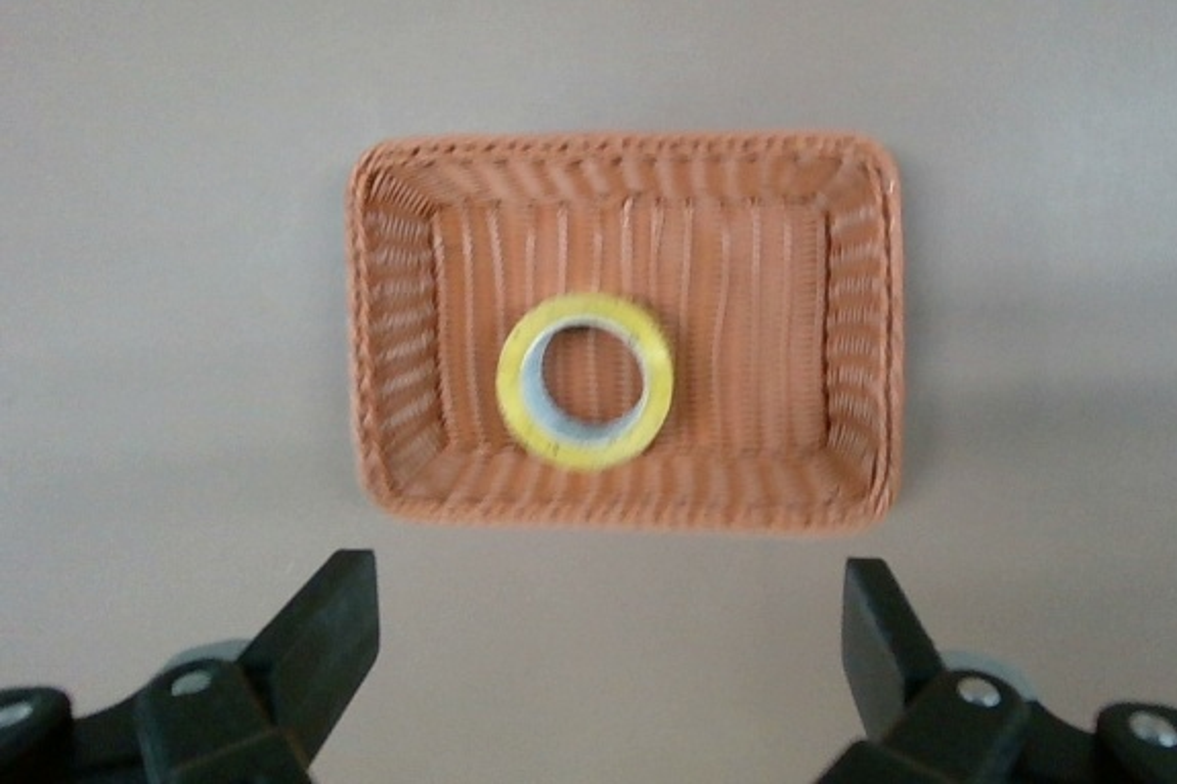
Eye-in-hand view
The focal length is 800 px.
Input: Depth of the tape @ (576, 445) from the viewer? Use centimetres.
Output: Roughly 50.3 cm.
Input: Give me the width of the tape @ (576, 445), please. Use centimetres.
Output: Somewhere near 11.2 cm.
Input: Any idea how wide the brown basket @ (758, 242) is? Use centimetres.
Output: Roughly 24.1 cm.
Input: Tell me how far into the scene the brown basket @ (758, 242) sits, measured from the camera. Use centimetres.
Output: That's 53.7 cm.
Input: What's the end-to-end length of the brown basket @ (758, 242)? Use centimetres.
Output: Approximately 34.2 cm.
